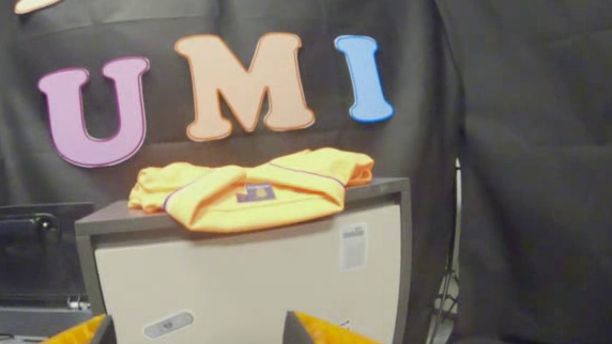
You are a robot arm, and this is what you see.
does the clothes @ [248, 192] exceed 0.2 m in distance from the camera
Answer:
Yes.
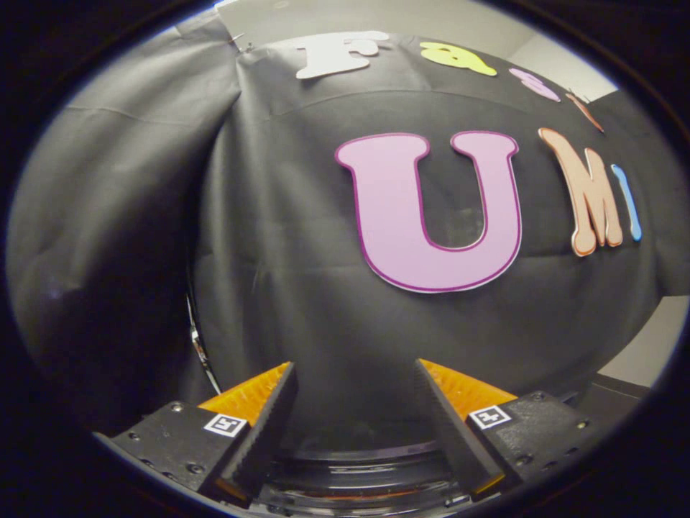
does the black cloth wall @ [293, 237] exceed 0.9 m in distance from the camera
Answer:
No.
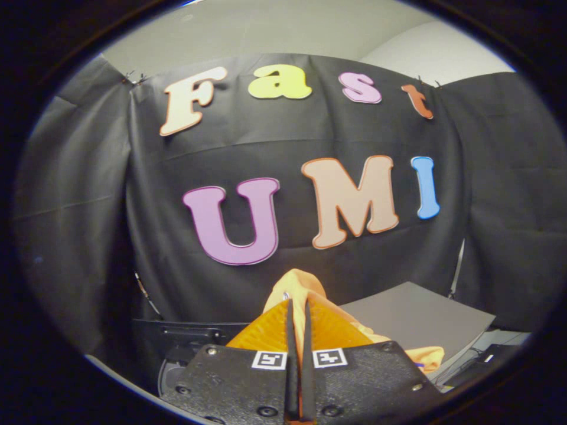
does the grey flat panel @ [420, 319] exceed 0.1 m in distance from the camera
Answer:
Yes.
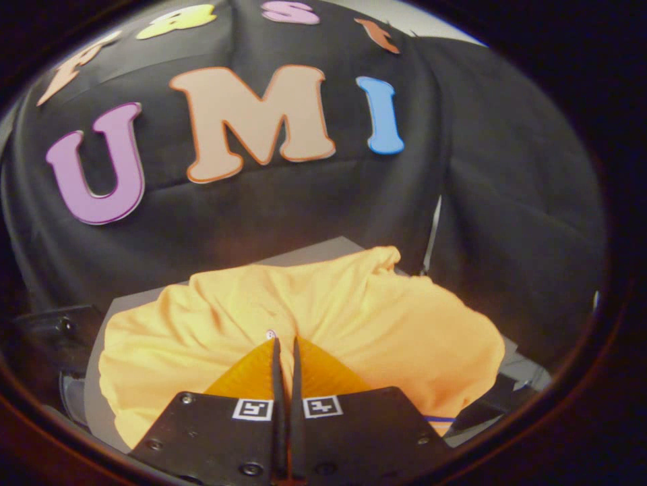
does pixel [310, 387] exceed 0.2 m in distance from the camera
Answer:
No.
